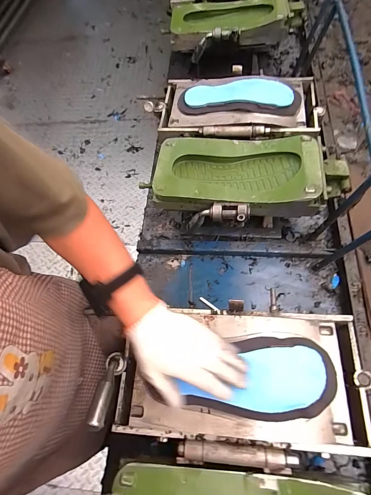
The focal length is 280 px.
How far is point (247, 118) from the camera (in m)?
0.64
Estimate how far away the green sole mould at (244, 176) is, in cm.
59.6
